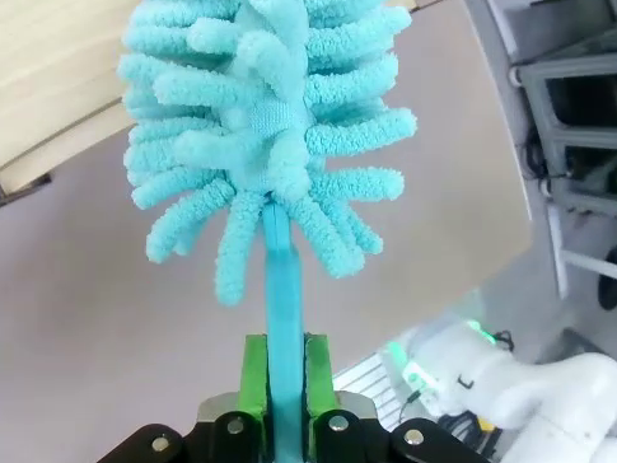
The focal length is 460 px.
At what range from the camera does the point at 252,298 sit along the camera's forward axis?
566 mm

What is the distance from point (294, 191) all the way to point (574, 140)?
183.3 cm

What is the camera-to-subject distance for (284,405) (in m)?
0.124

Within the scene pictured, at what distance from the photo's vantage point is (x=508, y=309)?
6.370ft

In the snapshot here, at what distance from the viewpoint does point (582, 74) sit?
1.387 metres

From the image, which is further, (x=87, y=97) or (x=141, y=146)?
(x=87, y=97)

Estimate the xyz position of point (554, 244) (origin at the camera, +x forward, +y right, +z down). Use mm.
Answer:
(1997, 1175, 55)

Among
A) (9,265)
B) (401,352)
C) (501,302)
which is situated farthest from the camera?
(501,302)

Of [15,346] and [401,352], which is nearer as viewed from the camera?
[15,346]

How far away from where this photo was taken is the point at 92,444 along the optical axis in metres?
0.528

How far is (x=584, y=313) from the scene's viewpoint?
2.196 meters

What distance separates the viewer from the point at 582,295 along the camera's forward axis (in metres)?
2.156

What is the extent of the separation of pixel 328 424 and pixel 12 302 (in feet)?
1.646

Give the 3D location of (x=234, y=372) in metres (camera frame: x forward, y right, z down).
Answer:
(0.578, -0.095, 0.183)

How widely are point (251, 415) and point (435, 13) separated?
62.0 cm

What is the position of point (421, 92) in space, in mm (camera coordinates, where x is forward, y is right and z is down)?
(596, 155, -189)

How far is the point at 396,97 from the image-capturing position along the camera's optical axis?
585 mm

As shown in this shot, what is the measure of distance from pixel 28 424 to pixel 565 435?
2.353 feet

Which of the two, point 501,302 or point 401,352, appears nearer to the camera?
point 401,352

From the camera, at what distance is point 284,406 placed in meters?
0.124

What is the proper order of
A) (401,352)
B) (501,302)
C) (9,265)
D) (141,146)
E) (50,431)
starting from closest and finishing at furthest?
(141,146) < (9,265) < (50,431) < (401,352) < (501,302)

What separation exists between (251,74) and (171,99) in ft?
0.067

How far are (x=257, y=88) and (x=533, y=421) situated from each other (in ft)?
2.115
